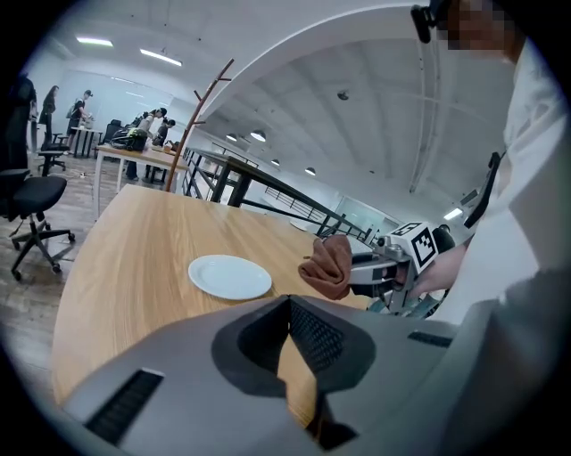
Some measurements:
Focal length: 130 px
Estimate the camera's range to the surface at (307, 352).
71 mm
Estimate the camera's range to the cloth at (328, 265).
170 mm
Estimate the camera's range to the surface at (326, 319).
65 mm
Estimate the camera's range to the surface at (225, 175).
735 mm
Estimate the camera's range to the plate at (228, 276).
260 mm
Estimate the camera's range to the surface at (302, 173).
5954 mm
